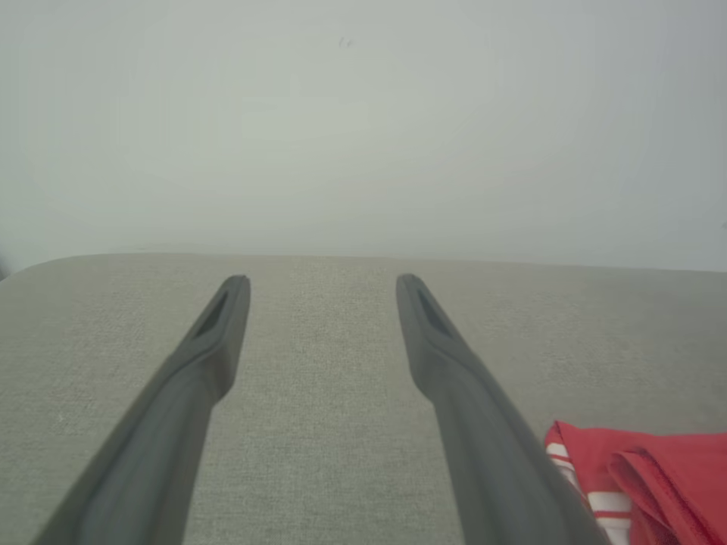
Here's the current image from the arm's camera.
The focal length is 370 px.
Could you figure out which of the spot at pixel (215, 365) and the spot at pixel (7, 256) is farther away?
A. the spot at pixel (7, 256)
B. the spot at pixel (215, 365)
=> A. the spot at pixel (7, 256)
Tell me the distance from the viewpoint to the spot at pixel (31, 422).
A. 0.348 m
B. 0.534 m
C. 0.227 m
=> C. 0.227 m
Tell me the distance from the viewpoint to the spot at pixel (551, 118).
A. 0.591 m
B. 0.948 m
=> A. 0.591 m
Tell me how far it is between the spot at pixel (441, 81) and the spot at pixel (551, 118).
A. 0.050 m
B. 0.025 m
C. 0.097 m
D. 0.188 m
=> D. 0.188 m
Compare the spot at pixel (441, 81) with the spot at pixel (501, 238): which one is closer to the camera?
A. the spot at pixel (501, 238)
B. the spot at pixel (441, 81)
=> B. the spot at pixel (441, 81)
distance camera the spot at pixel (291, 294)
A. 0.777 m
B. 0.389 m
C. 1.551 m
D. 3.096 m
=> B. 0.389 m
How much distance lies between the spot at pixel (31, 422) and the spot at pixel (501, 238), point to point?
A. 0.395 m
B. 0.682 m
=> B. 0.682 m
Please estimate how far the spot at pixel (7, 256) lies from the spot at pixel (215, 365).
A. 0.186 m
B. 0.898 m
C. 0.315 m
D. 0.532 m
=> B. 0.898 m
